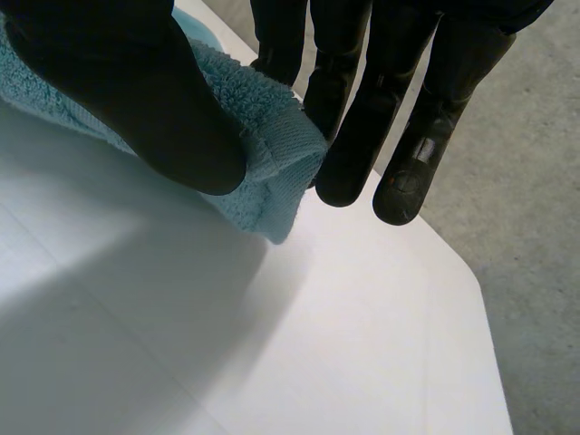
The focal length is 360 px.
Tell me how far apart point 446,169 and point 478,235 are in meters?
0.132

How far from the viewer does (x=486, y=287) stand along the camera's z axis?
25.48 inches

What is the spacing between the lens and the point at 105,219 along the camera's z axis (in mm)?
202

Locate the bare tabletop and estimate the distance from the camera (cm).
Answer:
(272, 362), 21.4 cm

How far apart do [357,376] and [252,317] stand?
9.3 centimetres

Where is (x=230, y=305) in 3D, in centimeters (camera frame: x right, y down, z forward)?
(-3.5, 5.7, 22.2)

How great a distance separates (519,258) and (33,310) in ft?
2.251

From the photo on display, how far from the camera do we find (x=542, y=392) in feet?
2.214

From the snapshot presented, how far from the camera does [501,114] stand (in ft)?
1.799

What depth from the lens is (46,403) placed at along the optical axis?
5.22 inches

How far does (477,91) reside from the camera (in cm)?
55.0

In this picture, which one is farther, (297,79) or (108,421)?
(297,79)

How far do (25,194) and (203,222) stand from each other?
4.19 inches

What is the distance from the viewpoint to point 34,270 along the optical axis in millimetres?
160

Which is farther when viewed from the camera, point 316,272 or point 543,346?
point 543,346

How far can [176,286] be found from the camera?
205 mm

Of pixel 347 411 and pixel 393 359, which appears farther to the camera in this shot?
pixel 393 359

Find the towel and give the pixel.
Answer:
[266,159]

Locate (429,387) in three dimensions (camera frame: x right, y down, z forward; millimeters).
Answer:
(122, 149, 305)
